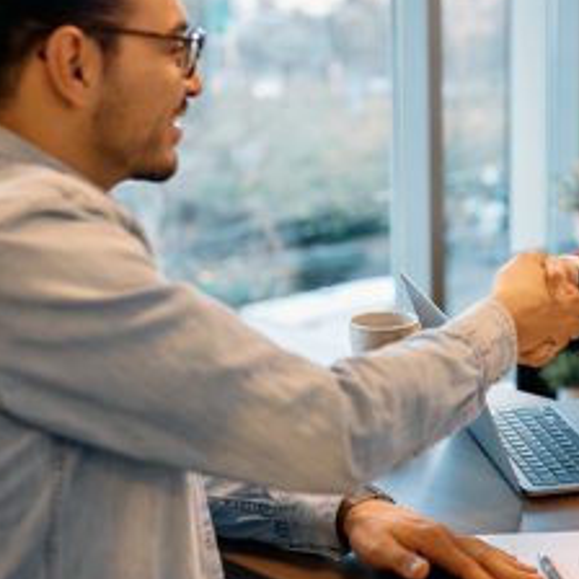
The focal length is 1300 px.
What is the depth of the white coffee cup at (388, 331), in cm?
155.3
